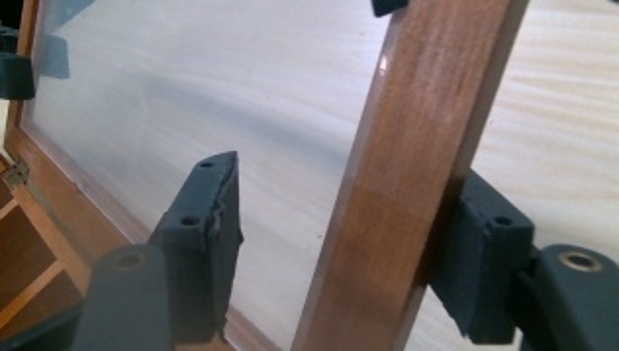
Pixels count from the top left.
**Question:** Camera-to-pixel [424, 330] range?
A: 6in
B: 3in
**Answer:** A

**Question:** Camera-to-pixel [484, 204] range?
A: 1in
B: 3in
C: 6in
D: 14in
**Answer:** B

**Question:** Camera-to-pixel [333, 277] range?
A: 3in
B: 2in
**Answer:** A

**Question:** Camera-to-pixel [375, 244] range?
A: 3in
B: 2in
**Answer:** A

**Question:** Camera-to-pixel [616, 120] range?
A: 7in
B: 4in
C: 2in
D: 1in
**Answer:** A

